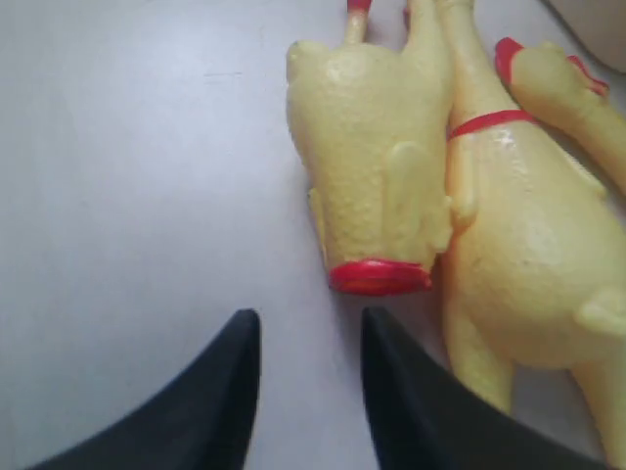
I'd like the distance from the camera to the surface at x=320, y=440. Around 235 millimetres.
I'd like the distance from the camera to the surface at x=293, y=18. Around 338 millimetres.
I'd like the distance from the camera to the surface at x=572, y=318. Around 196 millimetres.
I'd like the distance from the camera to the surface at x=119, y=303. Around 255 millimetres.
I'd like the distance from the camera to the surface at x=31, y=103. Around 301 millimetres.
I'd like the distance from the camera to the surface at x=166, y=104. Around 306 millimetres.
